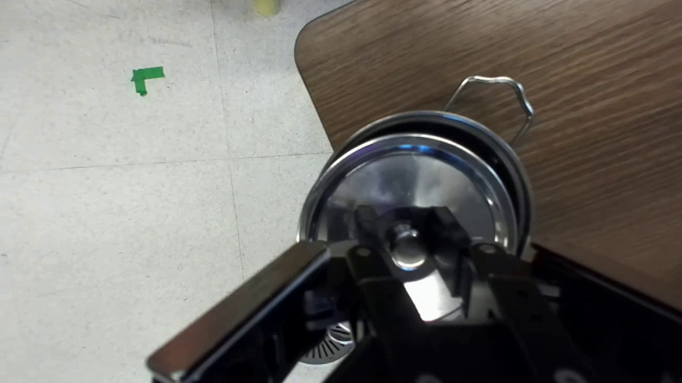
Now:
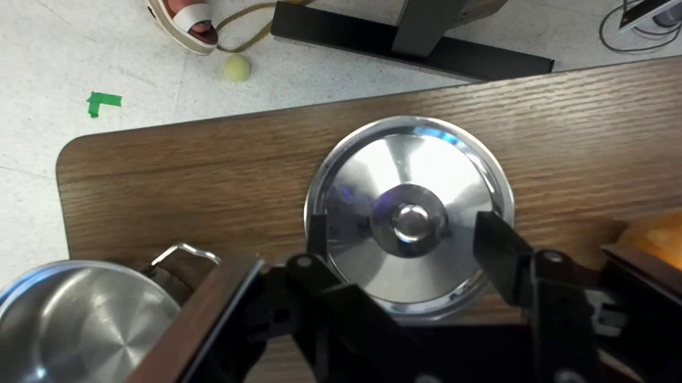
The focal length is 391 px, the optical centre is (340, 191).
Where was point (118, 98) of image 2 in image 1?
[159, 69]
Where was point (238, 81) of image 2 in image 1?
[271, 15]
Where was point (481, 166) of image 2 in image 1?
out of view
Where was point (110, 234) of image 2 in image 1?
[363, 112]
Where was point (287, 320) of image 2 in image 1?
on the gripper
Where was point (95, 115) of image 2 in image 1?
[143, 92]
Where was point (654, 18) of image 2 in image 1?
out of view
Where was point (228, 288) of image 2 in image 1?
on the gripper
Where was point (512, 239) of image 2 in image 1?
on the gripper
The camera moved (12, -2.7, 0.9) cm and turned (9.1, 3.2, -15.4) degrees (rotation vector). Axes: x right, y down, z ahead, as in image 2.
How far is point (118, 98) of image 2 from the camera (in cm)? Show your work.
Same point in image 1: (159, 69)
Lens distortion: small
Without the rotation = (159, 69) rotated by (-9.1, -3.2, 15.4) degrees = (171, 87)
Shift in x = 171 - 118 = 53 px
Pixels from centre = 171 - 340 = -169 px
Depth = (focal length * move right - pixels from centre * move ahead) / shift = (391 * 12 - (-169) * 0.9) / 53 = (4692 - (-152.1)) / 53 = 4844.1 / 53 = 91.4 cm
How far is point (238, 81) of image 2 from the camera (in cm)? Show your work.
Same point in image 1: (271, 15)
Lens distortion: small
Without the rotation = (271, 15) rotated by (-9.1, -3.2, 15.4) degrees = (292, 70)
Shift in x = 292 - 238 = 54 px
Pixels from centre = 292 - 340 = -48 px
Depth = (focal length * move right - pixels from centre * move ahead) / shift = (391 * 12 - (-48) * 0.9) / 54 = (4692 - (-43.2)) / 54 = 4735.2 / 54 = 87.7 cm
